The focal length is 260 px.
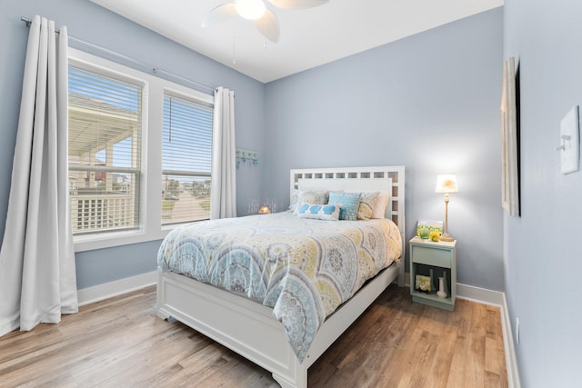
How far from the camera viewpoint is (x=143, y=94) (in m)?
3.02

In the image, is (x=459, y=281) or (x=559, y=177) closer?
(x=559, y=177)

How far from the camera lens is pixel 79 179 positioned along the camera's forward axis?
259 cm

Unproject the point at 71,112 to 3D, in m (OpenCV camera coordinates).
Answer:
(-2.13, -0.79, 2.53)

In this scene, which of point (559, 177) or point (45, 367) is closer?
point (559, 177)

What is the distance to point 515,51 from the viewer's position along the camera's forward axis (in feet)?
5.24

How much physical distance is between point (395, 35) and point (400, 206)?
202cm

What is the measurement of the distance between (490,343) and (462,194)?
4.66ft

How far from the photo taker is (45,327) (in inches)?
83.3

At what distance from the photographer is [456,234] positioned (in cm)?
278

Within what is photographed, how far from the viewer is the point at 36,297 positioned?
2188mm

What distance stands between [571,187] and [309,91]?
3.74m

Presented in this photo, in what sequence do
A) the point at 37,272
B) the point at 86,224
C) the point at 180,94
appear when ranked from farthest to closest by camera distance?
the point at 180,94 → the point at 86,224 → the point at 37,272

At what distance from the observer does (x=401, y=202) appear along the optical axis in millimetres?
3012

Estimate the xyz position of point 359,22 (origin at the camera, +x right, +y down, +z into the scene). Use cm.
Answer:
(75, -187, 283)

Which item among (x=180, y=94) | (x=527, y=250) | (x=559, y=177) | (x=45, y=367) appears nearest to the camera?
(x=559, y=177)

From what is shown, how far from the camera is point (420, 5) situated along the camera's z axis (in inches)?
102

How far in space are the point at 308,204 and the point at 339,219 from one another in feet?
1.28

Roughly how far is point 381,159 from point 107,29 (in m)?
3.32

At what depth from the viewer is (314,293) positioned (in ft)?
4.86

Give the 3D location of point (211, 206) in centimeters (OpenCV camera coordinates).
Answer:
(-110, 18, 359)

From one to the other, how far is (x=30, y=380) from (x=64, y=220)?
1280 mm

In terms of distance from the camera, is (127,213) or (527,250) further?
(127,213)
